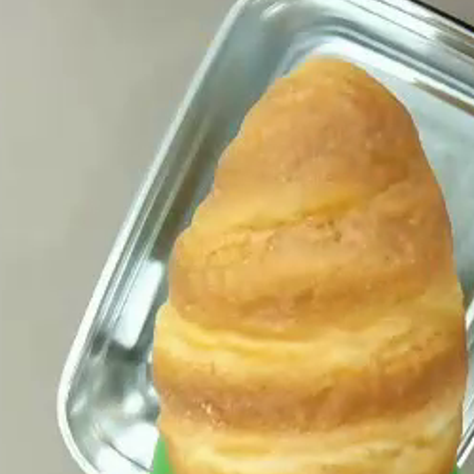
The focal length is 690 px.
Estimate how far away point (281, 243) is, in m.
0.098
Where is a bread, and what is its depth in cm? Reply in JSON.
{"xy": [311, 332], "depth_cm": 9.8}
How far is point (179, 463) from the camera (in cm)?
10.7
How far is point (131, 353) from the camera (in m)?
0.255
